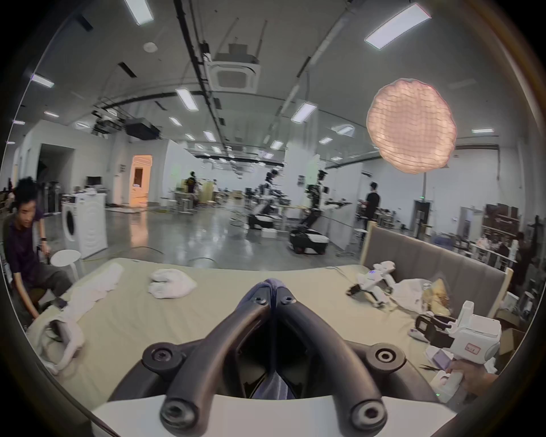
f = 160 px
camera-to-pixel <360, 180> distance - 2.59 m
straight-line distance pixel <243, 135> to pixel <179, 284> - 8.07 m
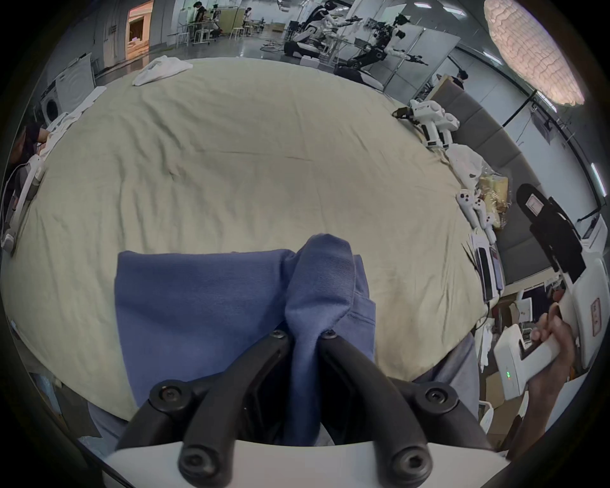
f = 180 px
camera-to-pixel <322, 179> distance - 0.27 m
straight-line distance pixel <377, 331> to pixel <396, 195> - 0.25 m
